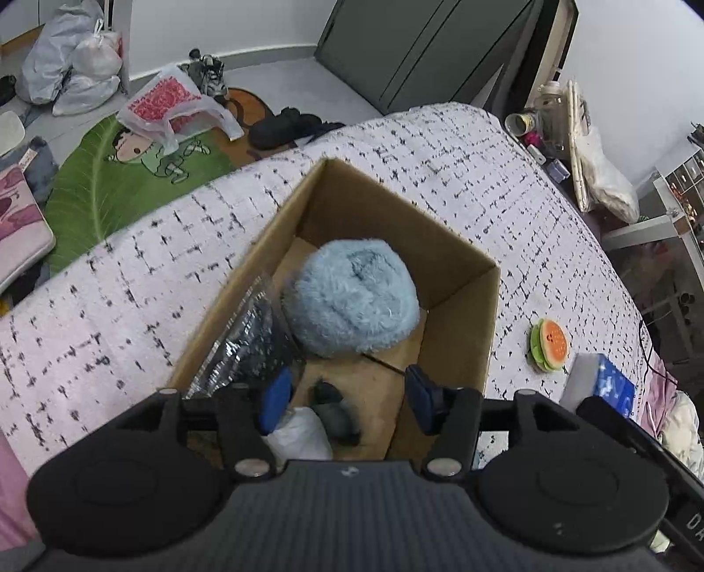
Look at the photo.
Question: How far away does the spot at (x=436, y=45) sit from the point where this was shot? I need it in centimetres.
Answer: 92.4 cm

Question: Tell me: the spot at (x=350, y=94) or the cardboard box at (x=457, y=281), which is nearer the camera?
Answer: the cardboard box at (x=457, y=281)

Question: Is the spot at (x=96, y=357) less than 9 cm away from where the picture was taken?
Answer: no

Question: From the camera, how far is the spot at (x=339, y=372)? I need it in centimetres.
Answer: 24.3 cm

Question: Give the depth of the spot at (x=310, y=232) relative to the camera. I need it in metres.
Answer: 0.264 m

